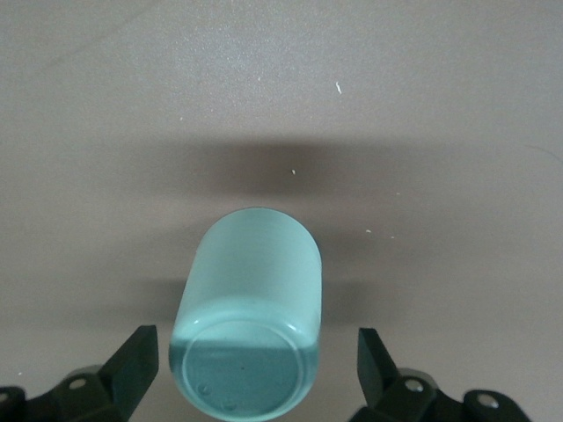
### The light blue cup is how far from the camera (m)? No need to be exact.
0.12

